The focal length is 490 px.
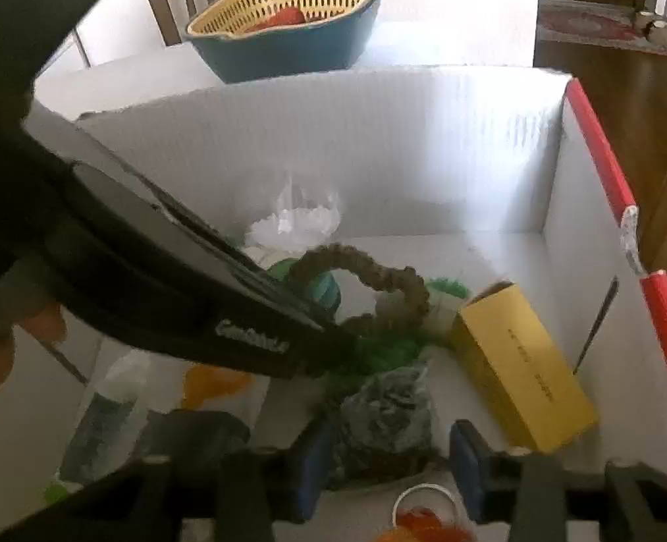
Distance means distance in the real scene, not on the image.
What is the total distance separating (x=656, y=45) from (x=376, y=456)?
2775mm

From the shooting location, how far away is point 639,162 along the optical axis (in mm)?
1428

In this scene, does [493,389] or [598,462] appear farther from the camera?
[493,389]

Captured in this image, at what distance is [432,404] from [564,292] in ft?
0.291

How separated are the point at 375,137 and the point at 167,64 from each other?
426mm

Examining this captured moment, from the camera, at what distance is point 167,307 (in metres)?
0.095

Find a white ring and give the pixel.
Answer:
(425, 486)

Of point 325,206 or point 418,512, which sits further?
point 325,206

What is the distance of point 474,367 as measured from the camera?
20.6 centimetres

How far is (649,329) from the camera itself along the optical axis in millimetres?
126

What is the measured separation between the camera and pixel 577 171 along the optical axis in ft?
0.645

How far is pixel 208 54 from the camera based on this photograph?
0.403 metres

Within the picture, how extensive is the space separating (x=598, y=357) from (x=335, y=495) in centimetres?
12.7

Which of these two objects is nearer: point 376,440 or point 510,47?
point 376,440

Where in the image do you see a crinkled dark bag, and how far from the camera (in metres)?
(388, 426), 0.194 metres

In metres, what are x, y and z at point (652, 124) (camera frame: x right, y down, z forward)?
(1.219, -0.609, 1.561)

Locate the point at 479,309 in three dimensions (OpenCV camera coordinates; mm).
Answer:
(61, 16, 198)

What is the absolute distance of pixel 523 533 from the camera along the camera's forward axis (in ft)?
0.197

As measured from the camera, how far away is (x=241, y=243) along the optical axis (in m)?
0.308
